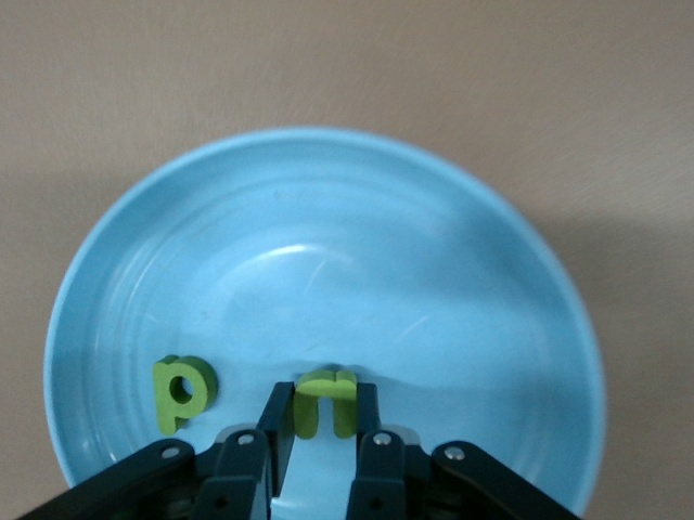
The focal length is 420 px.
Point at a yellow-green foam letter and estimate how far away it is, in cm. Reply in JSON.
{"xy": [182, 393], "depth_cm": 17.3}
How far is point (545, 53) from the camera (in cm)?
14.8
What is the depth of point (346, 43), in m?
0.15
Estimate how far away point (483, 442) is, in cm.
16.5
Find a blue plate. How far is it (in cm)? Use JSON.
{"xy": [521, 282], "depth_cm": 14.4}
